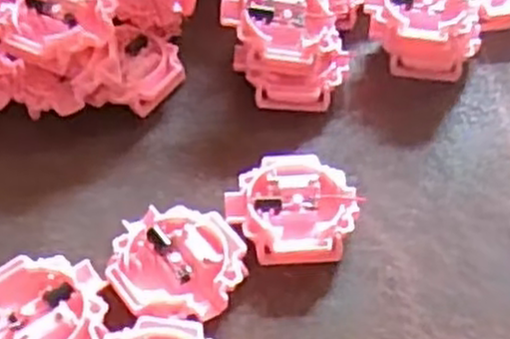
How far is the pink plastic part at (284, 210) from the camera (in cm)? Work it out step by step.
Edge pixels: (223, 200), (363, 200)
Real span ≈ 6.0 cm
Span in the image = 363 - 223 = 140 px
Focal length ≈ 750 px
Distance from the camera = focal length * real span / span in the image = 750 * 6.0 / 140 = 32.1 cm
